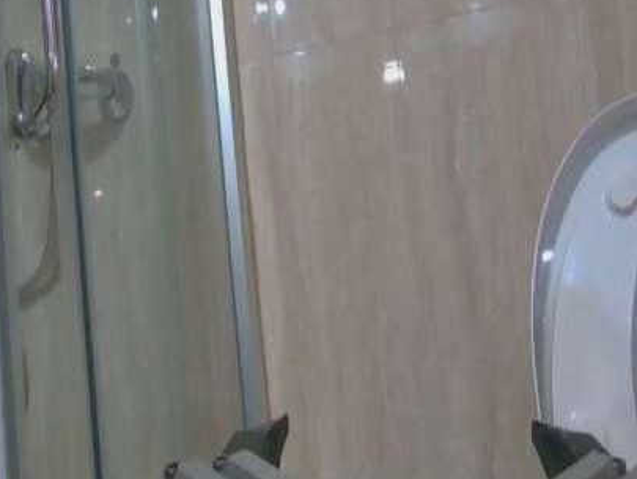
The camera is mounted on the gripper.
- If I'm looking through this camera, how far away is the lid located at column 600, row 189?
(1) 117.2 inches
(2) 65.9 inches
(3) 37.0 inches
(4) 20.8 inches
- (4)
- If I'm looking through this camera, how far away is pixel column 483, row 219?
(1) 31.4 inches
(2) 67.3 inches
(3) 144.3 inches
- (1)
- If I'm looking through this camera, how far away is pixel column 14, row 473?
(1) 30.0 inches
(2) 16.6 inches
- (2)
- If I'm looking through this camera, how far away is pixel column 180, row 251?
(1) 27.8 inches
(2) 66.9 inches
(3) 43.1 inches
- (1)
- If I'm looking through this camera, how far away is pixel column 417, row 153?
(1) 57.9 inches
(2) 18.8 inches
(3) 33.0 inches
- (3)
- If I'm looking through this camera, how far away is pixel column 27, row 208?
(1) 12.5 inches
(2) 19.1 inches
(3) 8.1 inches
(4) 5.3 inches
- (2)
